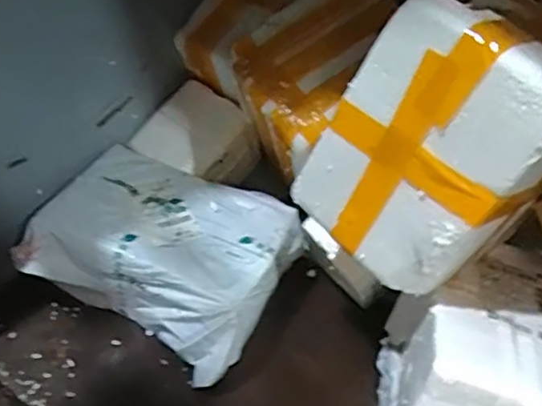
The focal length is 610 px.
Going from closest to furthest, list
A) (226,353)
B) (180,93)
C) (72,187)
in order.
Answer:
1. (226,353)
2. (72,187)
3. (180,93)

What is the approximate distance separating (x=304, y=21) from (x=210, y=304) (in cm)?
36.7

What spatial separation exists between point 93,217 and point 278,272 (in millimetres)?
240

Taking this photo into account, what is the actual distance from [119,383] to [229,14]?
0.521m

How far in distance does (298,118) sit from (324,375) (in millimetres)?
323

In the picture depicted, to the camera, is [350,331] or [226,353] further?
[350,331]

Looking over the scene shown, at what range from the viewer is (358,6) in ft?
2.532

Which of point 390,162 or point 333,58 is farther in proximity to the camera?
point 333,58

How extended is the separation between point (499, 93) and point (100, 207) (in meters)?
0.477

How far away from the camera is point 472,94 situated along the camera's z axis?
52.1cm

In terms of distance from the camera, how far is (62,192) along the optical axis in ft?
2.541

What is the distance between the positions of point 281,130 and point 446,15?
25.7 cm

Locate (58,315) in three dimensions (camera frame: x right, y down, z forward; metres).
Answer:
(-0.280, 0.149, 0.783)

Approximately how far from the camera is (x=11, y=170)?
72.4cm

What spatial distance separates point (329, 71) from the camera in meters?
0.736

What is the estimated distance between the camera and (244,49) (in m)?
0.782

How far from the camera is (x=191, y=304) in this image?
0.712 metres

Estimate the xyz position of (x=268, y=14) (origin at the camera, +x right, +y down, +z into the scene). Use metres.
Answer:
(-0.003, -0.242, 0.791)

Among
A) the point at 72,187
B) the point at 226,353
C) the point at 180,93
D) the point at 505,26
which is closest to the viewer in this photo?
the point at 505,26

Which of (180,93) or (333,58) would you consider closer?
(333,58)

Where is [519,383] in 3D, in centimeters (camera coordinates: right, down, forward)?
(22.0, 16.1, 57.5)

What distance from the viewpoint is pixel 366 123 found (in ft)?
1.933

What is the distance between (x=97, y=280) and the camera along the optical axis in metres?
0.759
